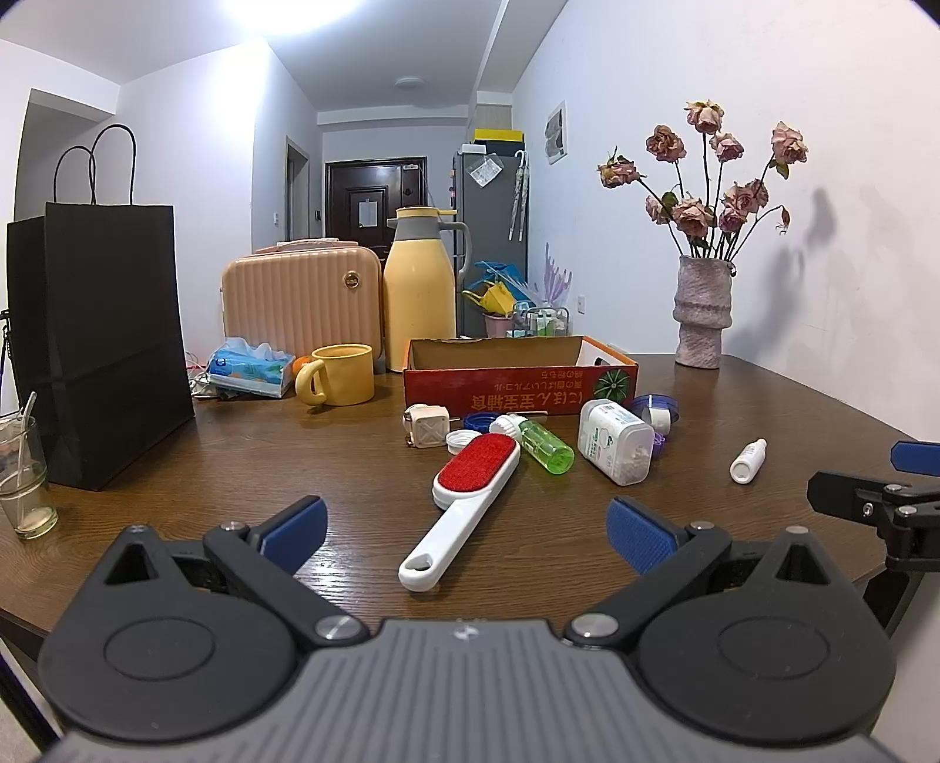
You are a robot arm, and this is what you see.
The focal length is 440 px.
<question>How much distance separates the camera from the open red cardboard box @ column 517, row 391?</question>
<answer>I'd estimate 585 mm.</answer>
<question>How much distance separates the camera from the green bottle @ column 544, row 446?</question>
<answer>I'd estimate 450 mm.</answer>
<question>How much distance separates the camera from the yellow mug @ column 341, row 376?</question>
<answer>I'd estimate 634 mm.</answer>
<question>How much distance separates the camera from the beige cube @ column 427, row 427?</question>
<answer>I'd estimate 501 mm.</answer>
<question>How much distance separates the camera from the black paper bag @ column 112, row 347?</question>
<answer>I'd estimate 400 mm.</answer>
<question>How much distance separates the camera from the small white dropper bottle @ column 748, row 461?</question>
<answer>I'd estimate 391 mm.</answer>
